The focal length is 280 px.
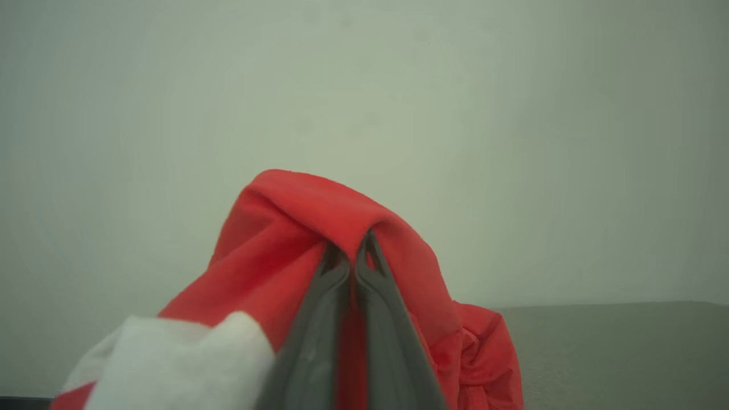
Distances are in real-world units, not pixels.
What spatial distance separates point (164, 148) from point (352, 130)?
356 mm

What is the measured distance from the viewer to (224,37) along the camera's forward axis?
18.34 inches

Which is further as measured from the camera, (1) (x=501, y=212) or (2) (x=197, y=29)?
(1) (x=501, y=212)

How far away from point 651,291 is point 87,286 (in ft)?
4.302

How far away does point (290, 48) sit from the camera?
484 millimetres

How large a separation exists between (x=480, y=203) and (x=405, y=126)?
23.8 cm

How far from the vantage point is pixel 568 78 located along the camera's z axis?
1.714 ft

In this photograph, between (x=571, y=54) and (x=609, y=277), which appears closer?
(x=571, y=54)

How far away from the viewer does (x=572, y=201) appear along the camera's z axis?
605 millimetres

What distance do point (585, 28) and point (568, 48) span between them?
0.148ft

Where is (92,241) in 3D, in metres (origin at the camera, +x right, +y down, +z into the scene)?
(-0.553, 0.031, 0.547)

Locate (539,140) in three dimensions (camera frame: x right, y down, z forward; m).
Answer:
(0.369, -0.180, 0.570)

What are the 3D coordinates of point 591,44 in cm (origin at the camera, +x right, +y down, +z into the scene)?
(43.4, -34.4, 49.8)

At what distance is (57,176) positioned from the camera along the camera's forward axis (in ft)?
1.650

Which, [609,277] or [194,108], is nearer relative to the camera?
[194,108]

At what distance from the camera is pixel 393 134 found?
0.547m

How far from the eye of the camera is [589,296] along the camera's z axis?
65.5cm

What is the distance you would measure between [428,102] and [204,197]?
47.7 centimetres

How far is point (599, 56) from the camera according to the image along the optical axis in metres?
0.504

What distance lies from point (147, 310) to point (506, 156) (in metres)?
0.848

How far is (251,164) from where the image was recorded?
1.760 ft
